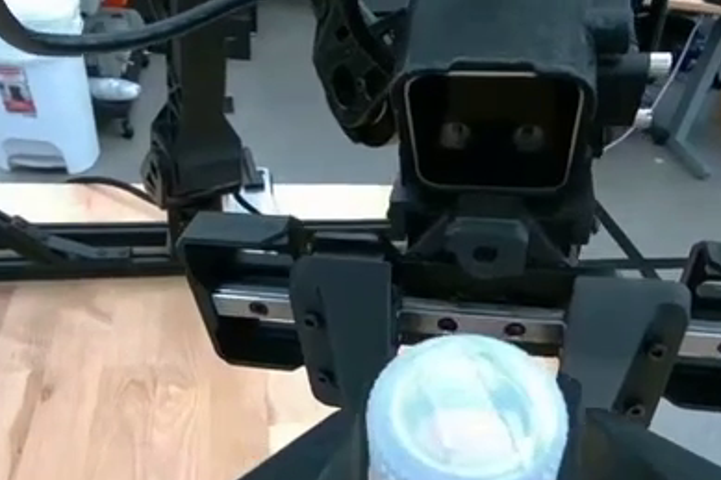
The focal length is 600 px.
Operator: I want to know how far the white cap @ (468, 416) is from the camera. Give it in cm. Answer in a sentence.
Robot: It's roughly 9.3 cm from the lens.
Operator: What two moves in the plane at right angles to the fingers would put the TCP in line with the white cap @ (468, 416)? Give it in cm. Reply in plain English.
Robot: Needs 0.2 cm left and 1.1 cm up to point at the white cap @ (468, 416).
